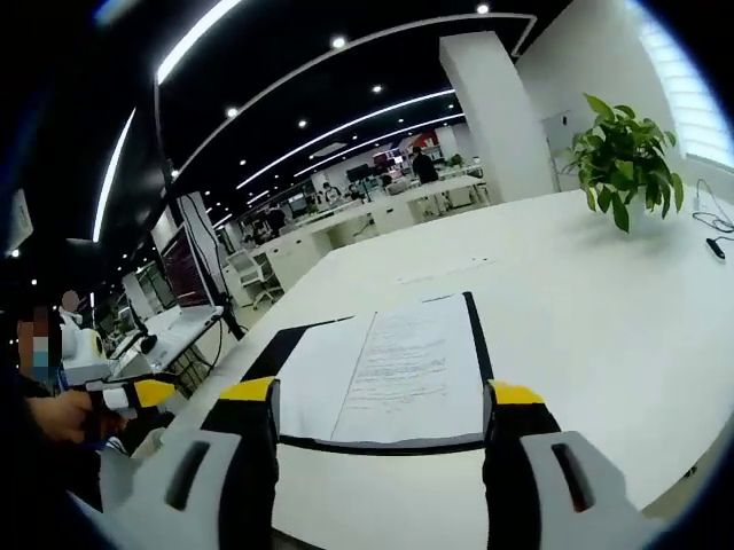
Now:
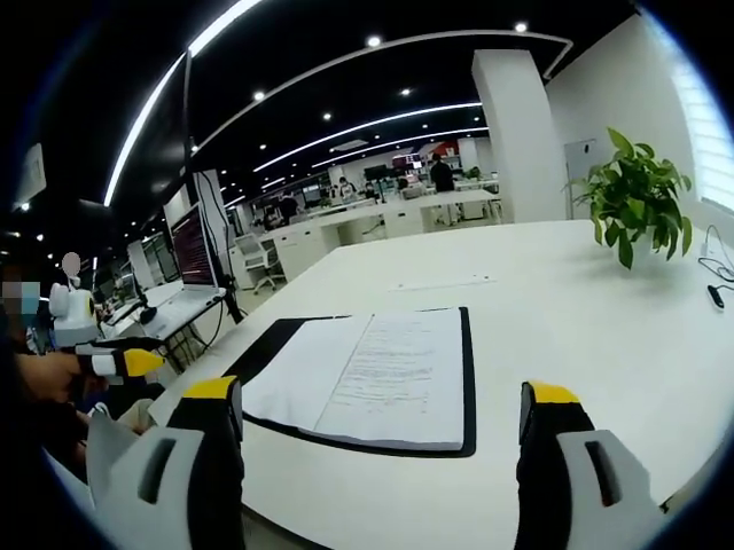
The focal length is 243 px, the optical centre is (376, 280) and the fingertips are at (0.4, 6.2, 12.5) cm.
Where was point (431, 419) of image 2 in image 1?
[452, 412]
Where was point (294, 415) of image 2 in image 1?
[308, 426]
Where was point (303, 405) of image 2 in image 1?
[317, 414]
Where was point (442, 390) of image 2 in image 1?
[458, 379]
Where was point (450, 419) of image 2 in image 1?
[471, 409]
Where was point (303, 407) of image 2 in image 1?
[317, 416]
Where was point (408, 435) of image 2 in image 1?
[429, 432]
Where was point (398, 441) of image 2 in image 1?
[419, 440]
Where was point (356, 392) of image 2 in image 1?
[369, 394]
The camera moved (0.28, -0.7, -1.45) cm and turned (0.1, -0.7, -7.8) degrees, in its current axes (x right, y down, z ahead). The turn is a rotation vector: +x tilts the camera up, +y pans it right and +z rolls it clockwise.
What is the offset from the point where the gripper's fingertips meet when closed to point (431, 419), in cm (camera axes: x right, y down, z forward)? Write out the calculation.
In image 1: (452, 412)
Lens distortion: too large to triangulate
Estimated depth ≈ 24.4 cm
Right of the camera ≈ 6.4 cm
Down from the camera ≈ 16.2 cm
From the fingertips = (right, down, depth) - fingertips = (6.4, 16.2, 24.4) - (0.4, 6.2, 12.5) = (6.0, 10.0, 11.9) cm
Between the fingers? no
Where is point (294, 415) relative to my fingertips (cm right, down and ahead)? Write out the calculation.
In image 1: (308, 426)
Lens distortion: too large to triangulate
Estimated depth ≈ 29.5 cm
Right of the camera ≈ -11.9 cm
Down from the camera ≈ 19.3 cm
From the fingertips = (right, down, depth) - fingertips = (-11.9, 19.3, 29.5) - (0.4, 6.2, 12.5) = (-12.3, 13.1, 17.0) cm
Between the fingers? no
